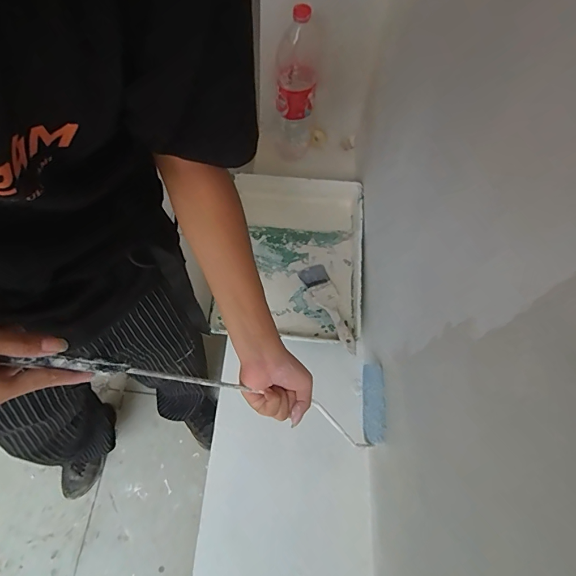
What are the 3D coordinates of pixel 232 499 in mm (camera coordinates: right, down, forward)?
(-92, 348, 644)

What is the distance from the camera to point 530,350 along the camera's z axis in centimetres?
28.1

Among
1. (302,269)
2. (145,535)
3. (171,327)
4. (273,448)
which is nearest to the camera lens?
(171,327)

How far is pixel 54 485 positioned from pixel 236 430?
0.810m

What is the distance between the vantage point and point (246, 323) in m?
0.454

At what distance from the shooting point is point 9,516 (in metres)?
1.084

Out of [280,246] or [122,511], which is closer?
[280,246]

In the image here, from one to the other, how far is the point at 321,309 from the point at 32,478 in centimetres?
103.1

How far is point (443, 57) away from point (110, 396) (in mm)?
1225

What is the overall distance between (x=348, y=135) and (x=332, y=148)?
5.0cm

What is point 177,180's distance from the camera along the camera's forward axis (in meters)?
0.406

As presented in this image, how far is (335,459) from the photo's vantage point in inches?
26.66

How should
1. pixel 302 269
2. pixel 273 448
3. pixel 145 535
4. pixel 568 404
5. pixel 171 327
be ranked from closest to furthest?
1. pixel 568 404
2. pixel 171 327
3. pixel 273 448
4. pixel 302 269
5. pixel 145 535

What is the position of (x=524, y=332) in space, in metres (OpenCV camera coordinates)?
(0.166, 0.032, 0.287)

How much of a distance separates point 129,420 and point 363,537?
850 millimetres

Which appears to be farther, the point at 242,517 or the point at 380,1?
the point at 380,1

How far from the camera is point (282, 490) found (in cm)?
66.0

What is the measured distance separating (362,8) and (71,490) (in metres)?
1.364

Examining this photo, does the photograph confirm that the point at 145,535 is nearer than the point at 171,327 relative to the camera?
No

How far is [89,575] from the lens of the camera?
1036mm

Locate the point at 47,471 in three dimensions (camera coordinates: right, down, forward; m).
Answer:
(-0.715, 0.544, 1.138)

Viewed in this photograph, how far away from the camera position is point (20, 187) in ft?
0.742

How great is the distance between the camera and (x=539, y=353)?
0.892 feet
